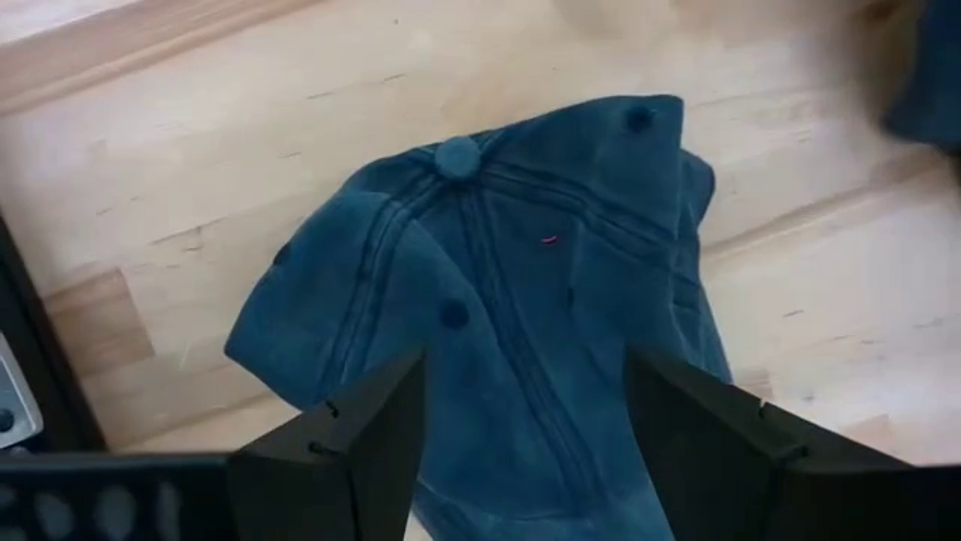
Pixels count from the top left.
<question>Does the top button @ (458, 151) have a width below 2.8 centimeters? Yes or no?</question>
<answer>yes</answer>
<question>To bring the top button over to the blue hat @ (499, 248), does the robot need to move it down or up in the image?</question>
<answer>down</answer>
